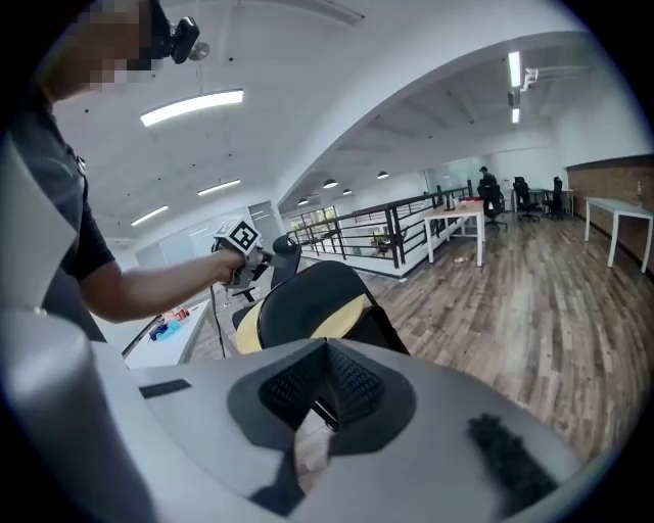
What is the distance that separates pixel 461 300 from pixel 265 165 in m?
6.179

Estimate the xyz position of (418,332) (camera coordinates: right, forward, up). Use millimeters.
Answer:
(727, 1097, -593)

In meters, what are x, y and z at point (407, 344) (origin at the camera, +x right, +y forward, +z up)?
(0.596, 1.030, -0.652)

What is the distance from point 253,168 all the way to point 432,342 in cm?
620.5

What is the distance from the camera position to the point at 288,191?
167.63 inches

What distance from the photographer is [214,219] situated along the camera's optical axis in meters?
4.247

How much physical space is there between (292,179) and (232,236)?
4.036 m

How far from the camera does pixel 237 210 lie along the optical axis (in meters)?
4.622

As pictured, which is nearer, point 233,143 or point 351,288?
point 351,288

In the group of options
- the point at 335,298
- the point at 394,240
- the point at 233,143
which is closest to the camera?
the point at 335,298

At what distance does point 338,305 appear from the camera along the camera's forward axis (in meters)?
0.547

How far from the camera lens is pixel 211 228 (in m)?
4.227

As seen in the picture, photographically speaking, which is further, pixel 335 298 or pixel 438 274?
pixel 438 274

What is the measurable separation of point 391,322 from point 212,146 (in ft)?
16.833

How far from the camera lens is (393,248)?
6.627ft

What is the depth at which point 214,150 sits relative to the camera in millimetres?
2917

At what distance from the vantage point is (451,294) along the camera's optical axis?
4.394ft
